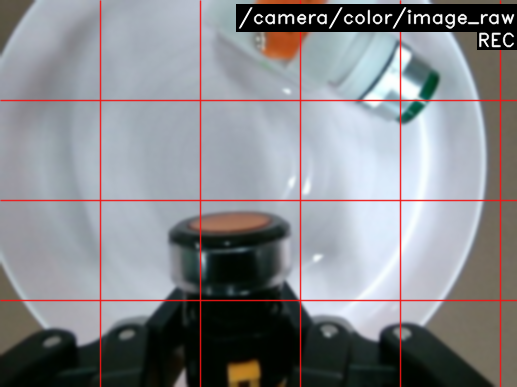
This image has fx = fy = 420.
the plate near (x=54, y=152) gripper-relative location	left by 71 mm / up by 56 mm / forward by 8 mm
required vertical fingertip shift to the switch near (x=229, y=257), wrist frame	up by 38 mm
